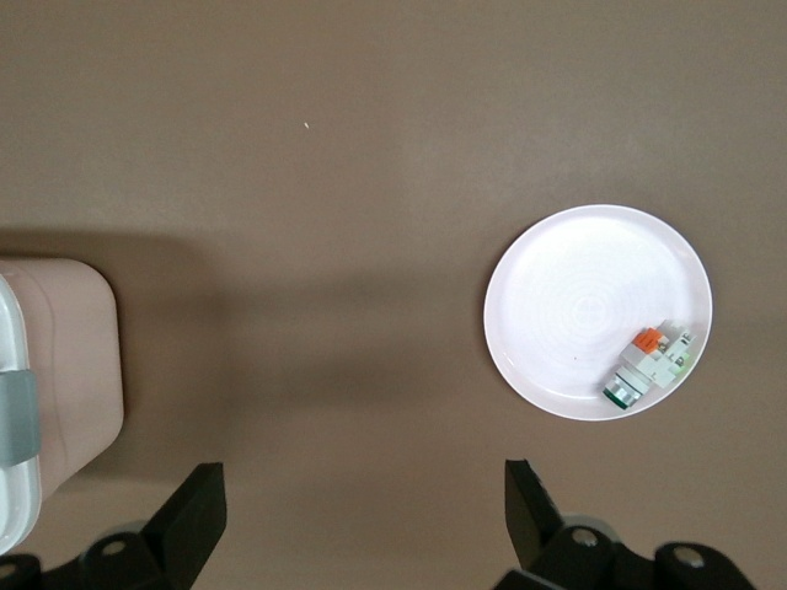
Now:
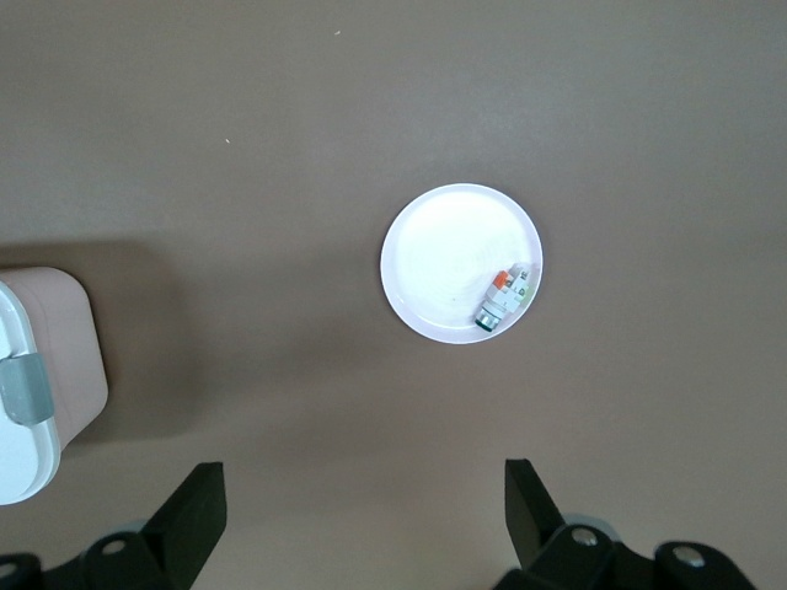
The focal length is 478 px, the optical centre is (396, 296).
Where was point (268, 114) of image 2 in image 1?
[362, 95]
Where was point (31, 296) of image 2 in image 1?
[39, 294]
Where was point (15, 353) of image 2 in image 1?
[1, 367]
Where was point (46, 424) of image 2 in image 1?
[26, 466]
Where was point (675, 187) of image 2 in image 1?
out of view
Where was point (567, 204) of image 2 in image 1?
[751, 247]
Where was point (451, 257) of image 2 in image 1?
[579, 302]
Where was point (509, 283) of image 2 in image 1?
[663, 347]
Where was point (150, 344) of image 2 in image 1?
[181, 367]
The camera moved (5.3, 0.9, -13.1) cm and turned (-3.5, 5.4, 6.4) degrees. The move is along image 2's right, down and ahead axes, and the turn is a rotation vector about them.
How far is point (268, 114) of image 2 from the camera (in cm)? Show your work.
Same point in image 1: (362, 95)
Lens distortion: small
Corrected for the turn = (362, 95) rotated by (3.5, -5.4, -6.4) degrees = (290, 65)
Parallax in y = 65 - 114 = -49 px
Pixels from centre = 65 - 296 = -231 px
Depth = (focal length · move down - pixels from centre · move ahead) / parallax = (478 · 0.9 - (-231) · (-13.1)) / (-49) = (430.2 - 3026.1) / (-49) = -2595.9 / (-49) = 53.0 cm
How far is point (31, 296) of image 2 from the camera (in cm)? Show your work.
Same point in image 1: (39, 294)
Lens distortion: small
Corrected for the turn = (39, 294) rotated by (3.5, -5.4, -6.4) degrees = (-36, 309)
Parallax in x = -36 - 31 = -67 px
Pixels from centre = -36 - 396 = -432 px
Depth = (focal length · move right - pixels from centre · move ahead) / parallax = (478 · 5.3 - (-432) · (-13.1)) / (-67) = (2533.4 - 5659.2) / (-67) = -3125.8 / (-67) = 46.7 cm
